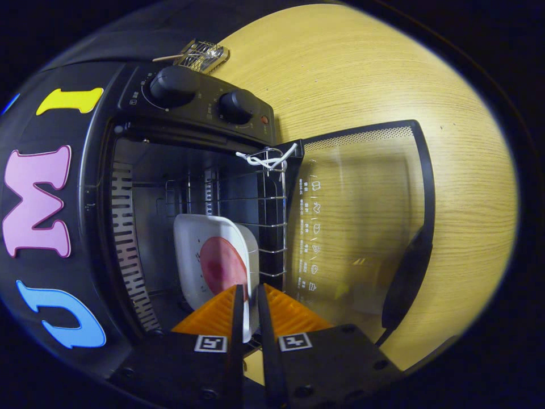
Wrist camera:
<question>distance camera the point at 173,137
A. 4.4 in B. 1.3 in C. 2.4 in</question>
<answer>A.</answer>
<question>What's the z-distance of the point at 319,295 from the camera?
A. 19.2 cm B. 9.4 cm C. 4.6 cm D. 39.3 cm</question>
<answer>A.</answer>
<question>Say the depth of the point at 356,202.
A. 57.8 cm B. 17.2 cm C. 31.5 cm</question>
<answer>B.</answer>
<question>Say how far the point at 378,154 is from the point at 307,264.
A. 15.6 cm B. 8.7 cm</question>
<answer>A.</answer>
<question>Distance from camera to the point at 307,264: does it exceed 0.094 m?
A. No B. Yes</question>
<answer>B.</answer>
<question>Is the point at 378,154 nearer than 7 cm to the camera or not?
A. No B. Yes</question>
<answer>A.</answer>
